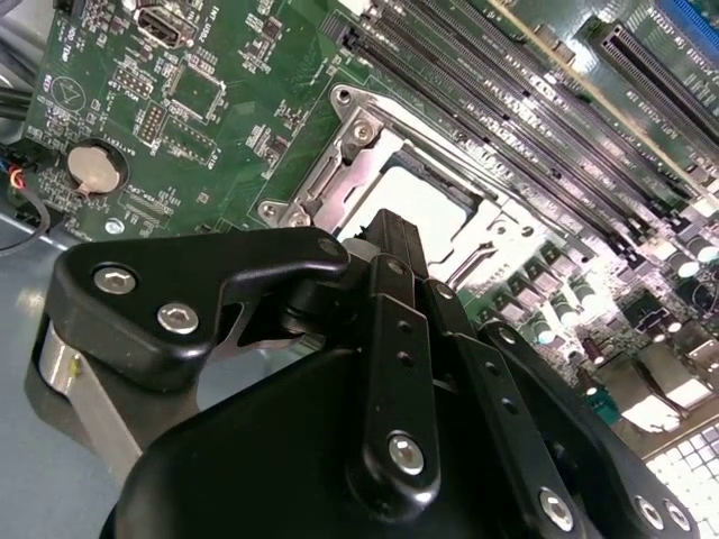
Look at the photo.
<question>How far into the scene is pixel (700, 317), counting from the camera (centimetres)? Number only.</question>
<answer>20.9</answer>
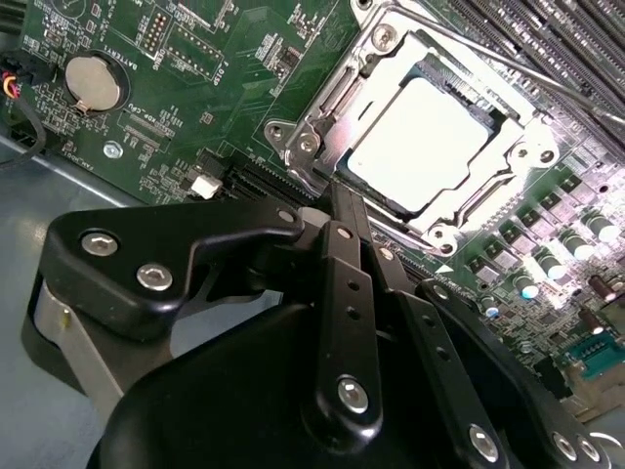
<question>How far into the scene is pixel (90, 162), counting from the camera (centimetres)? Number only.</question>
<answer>16.6</answer>
